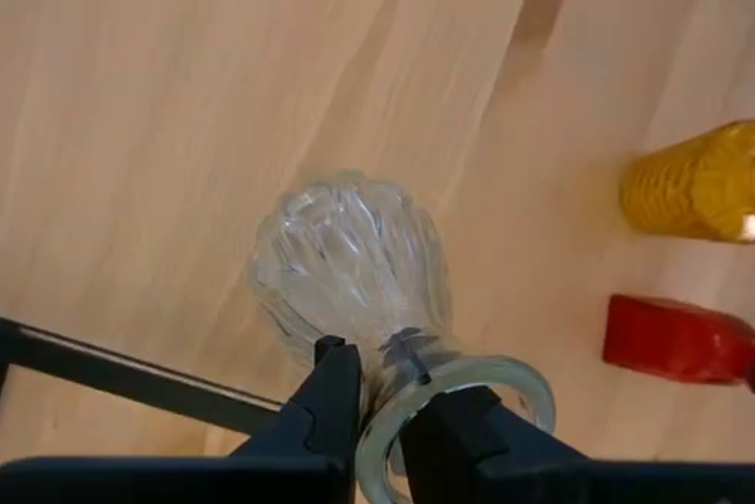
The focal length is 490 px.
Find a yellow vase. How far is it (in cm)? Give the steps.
Location: (710, 189)
Edge pixels: (711, 132), (711, 240)
Size in pixels = 240 - 132 = 108 px
Actual size ≈ 6.3 cm
Distance = focal length × actual size / size in pixels = 490 × 6.3 / 108 = 28.6 cm
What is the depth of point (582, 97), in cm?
34.4
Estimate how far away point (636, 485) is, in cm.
3.5
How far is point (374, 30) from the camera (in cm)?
19.1
